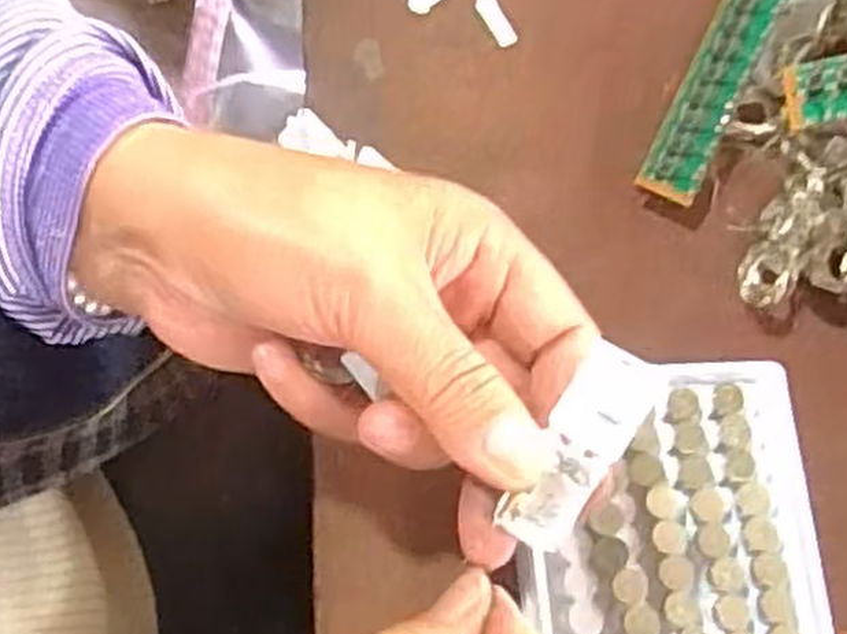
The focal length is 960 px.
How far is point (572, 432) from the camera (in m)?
0.238
